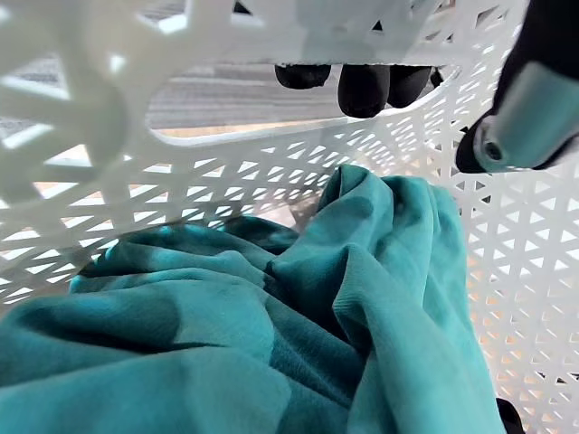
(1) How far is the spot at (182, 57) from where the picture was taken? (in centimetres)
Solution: 4.3 centimetres.
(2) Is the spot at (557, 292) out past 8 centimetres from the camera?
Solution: Yes.
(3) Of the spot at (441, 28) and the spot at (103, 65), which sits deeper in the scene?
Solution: The spot at (441, 28).
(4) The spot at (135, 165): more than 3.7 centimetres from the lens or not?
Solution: Yes.
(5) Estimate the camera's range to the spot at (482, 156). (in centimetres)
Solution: 6.2 centimetres.
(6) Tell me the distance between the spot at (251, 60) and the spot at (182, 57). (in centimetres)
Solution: 1.1 centimetres.
